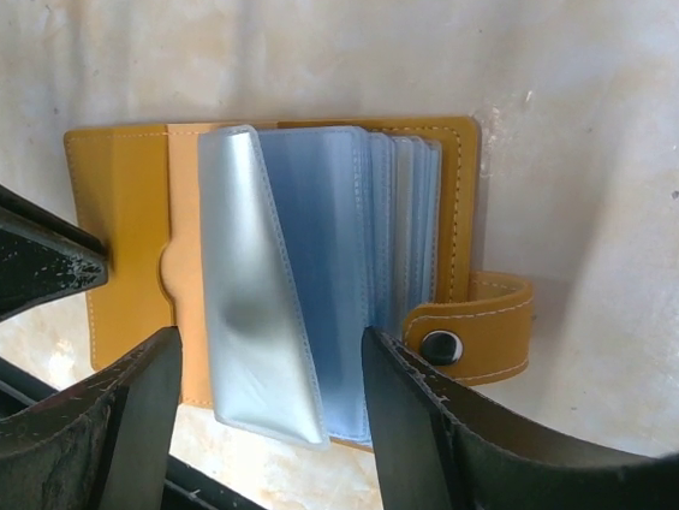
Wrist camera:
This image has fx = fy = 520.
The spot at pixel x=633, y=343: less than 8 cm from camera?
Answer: no
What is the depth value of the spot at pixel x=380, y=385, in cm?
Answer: 12.5 cm
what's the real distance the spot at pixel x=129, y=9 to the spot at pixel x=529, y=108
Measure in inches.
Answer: 5.5 in
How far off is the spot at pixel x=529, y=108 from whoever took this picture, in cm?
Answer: 13.5 cm
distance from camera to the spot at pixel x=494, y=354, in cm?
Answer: 12.9 cm
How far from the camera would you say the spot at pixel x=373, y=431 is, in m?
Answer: 0.132 m
